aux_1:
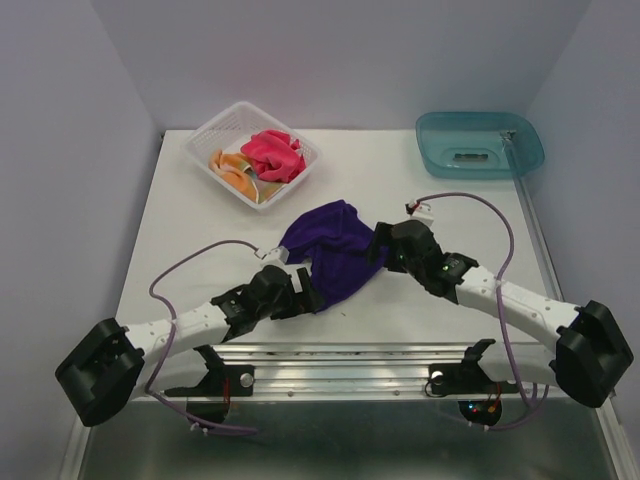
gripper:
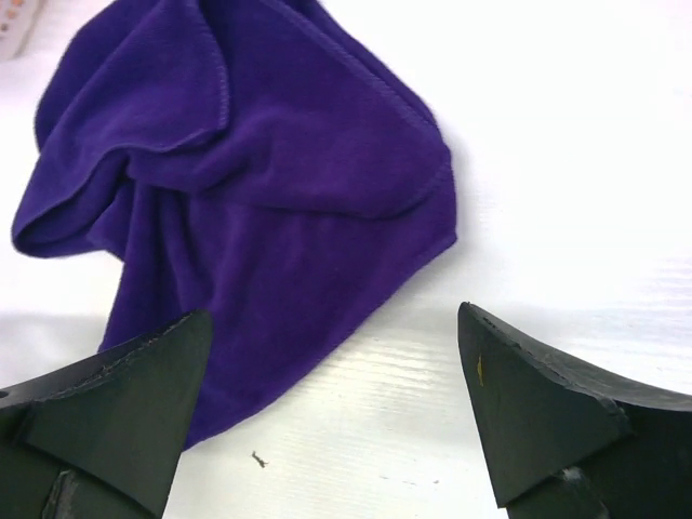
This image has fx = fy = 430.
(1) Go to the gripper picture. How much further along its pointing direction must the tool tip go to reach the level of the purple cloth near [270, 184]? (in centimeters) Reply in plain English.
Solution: Roughly 11.2 centimetres.
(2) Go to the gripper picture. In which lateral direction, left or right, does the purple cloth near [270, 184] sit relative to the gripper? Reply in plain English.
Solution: It's left for the purple cloth near [270, 184].
